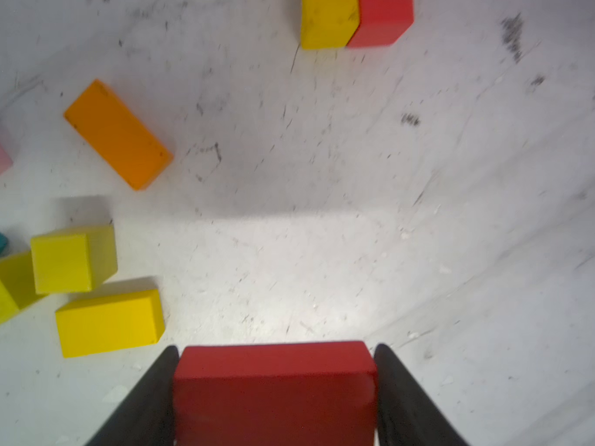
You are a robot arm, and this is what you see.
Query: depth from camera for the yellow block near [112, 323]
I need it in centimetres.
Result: 17.7 centimetres
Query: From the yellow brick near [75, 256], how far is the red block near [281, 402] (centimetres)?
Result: 13.6 centimetres
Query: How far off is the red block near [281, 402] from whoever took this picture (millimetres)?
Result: 81 millimetres
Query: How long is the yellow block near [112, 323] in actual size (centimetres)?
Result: 6.0 centimetres
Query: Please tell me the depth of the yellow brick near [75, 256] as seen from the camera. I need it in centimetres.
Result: 15.8 centimetres
